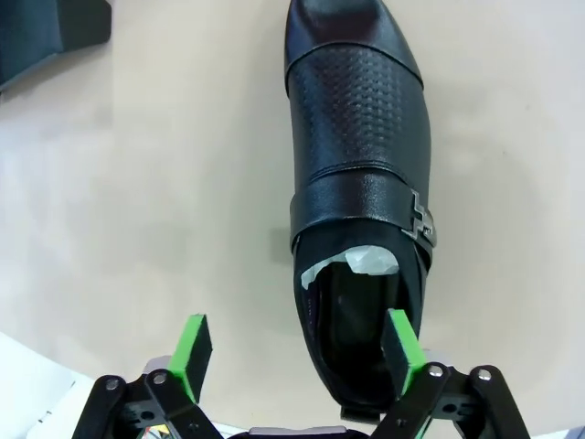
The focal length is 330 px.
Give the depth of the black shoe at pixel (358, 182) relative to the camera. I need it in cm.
14.3

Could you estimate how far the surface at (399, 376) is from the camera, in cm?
10.4

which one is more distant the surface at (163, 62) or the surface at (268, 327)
surface at (268, 327)

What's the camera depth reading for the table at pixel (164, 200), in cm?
26.6

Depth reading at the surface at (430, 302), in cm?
23.7

